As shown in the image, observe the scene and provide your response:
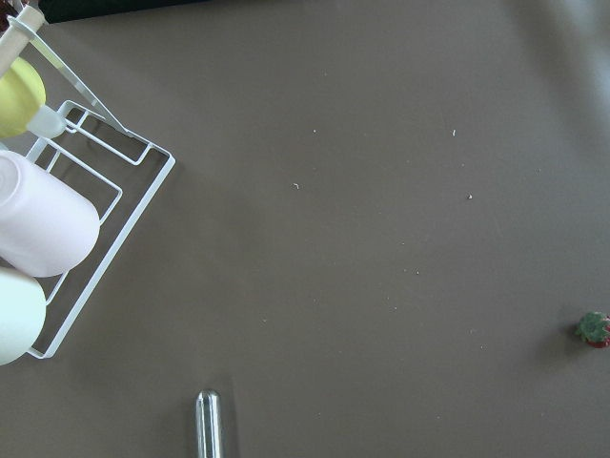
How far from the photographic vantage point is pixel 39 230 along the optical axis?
1.011ft

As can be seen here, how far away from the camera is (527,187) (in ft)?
1.494

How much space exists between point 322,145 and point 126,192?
0.207m

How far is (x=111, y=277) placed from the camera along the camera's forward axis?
17.06 inches

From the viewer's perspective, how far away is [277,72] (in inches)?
18.99

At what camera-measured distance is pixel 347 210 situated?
449 millimetres

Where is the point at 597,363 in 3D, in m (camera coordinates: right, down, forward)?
(0.276, 0.124, 0.418)

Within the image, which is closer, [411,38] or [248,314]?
[248,314]

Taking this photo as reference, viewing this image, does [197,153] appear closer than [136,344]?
No

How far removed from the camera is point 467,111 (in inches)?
18.63

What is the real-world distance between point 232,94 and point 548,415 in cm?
44.3

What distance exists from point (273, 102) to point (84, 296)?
0.893ft

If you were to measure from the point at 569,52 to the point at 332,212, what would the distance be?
0.324 metres

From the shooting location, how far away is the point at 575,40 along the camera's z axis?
49.2cm

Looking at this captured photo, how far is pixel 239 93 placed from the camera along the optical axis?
1.563 feet

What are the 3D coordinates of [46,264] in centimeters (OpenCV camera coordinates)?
(-19.4, 2.5, 33.1)

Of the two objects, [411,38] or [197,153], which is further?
[411,38]

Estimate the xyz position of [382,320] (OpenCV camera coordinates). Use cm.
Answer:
(7.4, 8.5, 42.6)

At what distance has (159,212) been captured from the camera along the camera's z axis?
44.8 centimetres

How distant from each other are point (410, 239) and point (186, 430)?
0.277 metres

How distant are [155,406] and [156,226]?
6.72 inches
